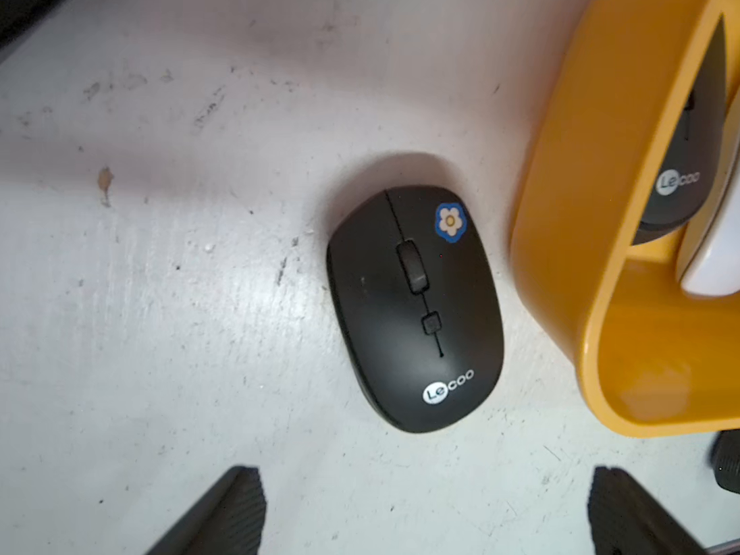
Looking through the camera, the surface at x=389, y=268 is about 150 mm away.
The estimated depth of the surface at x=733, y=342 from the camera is 223 mm.
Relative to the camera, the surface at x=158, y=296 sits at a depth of 157 mm.
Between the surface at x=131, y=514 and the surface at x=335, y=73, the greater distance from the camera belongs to the surface at x=131, y=514.
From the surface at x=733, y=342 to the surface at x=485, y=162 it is 175 mm.
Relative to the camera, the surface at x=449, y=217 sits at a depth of 153 mm.
